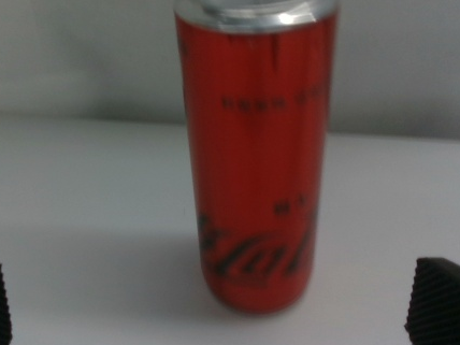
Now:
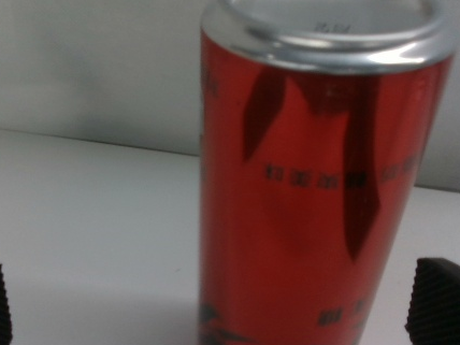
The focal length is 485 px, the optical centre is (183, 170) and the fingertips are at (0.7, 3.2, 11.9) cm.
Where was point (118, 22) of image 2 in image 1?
[121, 15]
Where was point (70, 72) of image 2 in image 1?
[84, 61]
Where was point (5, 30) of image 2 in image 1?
[29, 30]
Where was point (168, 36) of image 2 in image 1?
[161, 23]
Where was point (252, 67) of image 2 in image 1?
[208, 34]
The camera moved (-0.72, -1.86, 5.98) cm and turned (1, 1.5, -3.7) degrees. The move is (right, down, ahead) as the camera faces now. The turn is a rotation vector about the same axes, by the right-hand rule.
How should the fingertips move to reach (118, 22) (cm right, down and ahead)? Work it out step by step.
In image 1: (121, 15)
Lens distortion: small
Corrected for the turn = (121, 15) rotated by (-1, -1.5, 3.7) degrees = (118, 20)
Shift in y = 20 - 22 = -2 px, too small to triangulate
Depth: about 28.7 cm
Right of the camera = (x - centre x) * depth / focal length = (118 - 183) * 28.7 / 485 = -3.8 cm
Down from the camera = (y - centre y) * depth / focal length = (22 - 170) * 28.7 / 485 = -8.8 cm
Offset = (right, down, depth) - fingertips = (-3.8, -8.8, 28.7) - (0.7, 3.2, 11.9) = (-4.5, -12.0, 16.8) cm
If I closed now, would that point be between the fingertips? no
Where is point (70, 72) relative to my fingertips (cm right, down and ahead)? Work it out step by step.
In image 1: (84, 61)
Lens distortion: small
Corrected for the turn = (84, 61) rotated by (-1, -1.5, 3.7) degrees = (78, 63)
Shift in y = 63 - 72 = -9 px, too small to triangulate
Depth: about 31.4 cm
Right of the camera = (x - centre x) * depth / focal length = (70 - 183) * 31.4 / 485 = -7.3 cm
Down from the camera = (y - centre y) * depth / focal length = (72 - 170) * 31.4 / 485 = -6.3 cm
Offset = (right, down, depth) - fingertips = (-7.3, -6.3, 31.4) - (0.7, 3.2, 11.9) = (-8.0, -9.5, 19.5) cm
If I closed now, would that point be between the fingertips? no
